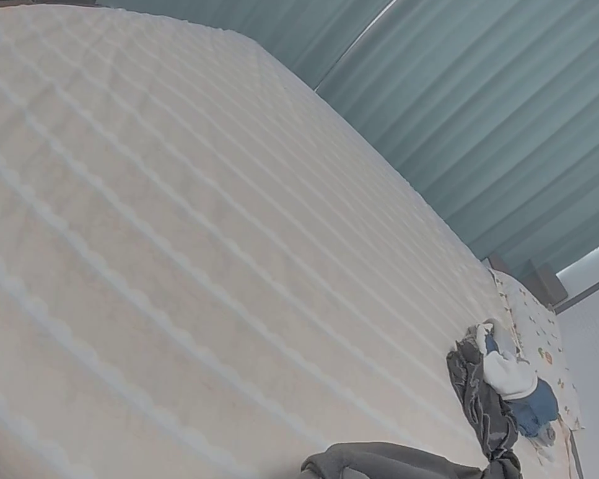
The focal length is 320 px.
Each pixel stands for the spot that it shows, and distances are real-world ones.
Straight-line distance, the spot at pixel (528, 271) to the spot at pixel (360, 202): 1.512m.
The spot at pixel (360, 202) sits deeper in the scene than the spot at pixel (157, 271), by 0.495m.
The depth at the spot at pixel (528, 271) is 1.665m.
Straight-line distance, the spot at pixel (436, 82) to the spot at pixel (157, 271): 1.599m.
